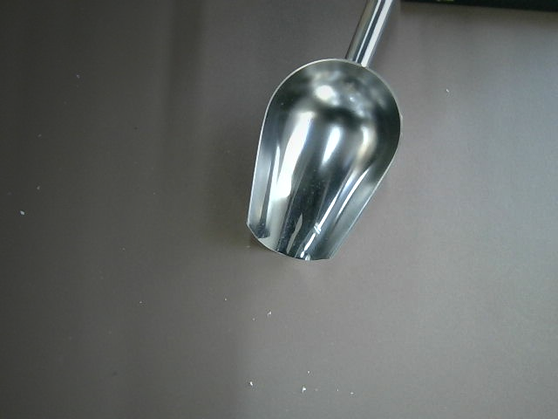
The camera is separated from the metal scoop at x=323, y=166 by 11.9 inches.
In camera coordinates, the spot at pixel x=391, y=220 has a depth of 12.8 inches.
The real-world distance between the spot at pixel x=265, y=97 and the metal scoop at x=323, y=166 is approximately 3.1 inches.
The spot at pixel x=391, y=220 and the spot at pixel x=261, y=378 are 6.4 inches apart.
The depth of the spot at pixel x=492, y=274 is 12.7 inches.
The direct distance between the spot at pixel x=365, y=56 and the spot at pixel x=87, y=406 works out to 13.4 inches.
